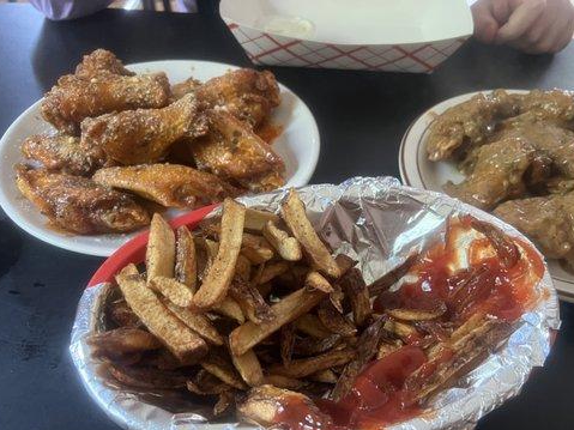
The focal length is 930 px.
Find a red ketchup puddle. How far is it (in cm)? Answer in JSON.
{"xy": [405, 361], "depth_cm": 45.2}
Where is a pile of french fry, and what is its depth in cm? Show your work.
Location: (261, 316)
Endpoints: (107, 309), (491, 331)
Span in the image = sqrt((491 - 107)^2 + (331 - 309)^2) = 385 px
True span: about 19.0 cm
Distance = focal length * true span / span in the image = 930 * 19.0 / 385 = 45.9 cm
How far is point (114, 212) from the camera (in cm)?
56.5
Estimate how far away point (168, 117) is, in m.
0.60
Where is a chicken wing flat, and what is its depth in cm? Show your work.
Location: (168, 183)
Endpoints: (94, 175), (239, 193)
Span in the image = sqrt((239 - 94)^2 + (193 - 175)^2) = 146 px
True span: about 9.2 cm
Distance = focal length * true span / span in the image = 930 * 9.2 / 146 = 58.6 cm
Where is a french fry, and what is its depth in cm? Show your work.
Location: (223, 258)
Endpoints: (207, 308), (239, 204)
Span in the image = sqrt((239 - 207)^2 + (308 - 204)^2) = 109 px
True span: about 5.2 cm
Distance = focal length * true span / span in the image = 930 * 5.2 / 109 = 44.4 cm
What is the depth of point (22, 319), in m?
0.54
